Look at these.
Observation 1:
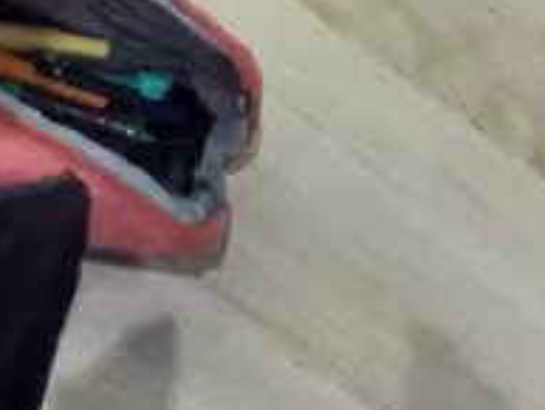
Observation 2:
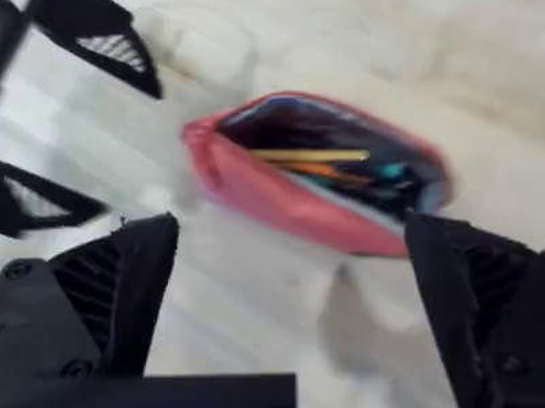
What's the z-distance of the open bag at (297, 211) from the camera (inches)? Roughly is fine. ~15 inches
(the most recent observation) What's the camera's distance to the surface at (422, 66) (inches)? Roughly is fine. ~18 inches
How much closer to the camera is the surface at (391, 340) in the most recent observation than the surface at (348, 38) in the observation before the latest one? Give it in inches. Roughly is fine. 3 inches
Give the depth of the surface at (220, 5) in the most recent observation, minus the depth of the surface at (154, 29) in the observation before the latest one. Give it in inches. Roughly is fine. 5 inches
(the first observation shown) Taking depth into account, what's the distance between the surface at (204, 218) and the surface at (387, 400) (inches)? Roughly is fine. ~5 inches
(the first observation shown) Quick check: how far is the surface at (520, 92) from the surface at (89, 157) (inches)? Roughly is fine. ~9 inches
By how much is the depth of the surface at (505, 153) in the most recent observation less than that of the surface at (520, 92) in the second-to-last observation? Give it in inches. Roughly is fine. 3 inches
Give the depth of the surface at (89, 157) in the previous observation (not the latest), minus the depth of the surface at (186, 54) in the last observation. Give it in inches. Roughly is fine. -6 inches
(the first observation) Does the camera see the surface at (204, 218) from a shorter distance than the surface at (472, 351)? yes
